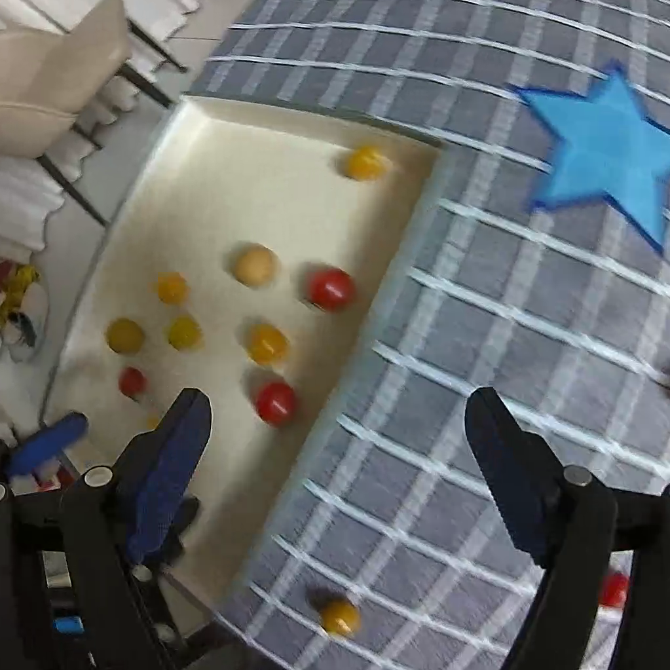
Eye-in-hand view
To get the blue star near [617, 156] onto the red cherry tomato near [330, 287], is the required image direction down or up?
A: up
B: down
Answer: B: down
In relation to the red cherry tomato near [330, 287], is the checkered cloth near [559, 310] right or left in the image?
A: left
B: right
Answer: B: right
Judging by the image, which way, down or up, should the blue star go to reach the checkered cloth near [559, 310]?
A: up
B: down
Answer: B: down
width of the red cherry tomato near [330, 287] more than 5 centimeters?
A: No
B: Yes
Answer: A: No
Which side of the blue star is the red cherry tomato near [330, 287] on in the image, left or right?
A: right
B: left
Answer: B: left
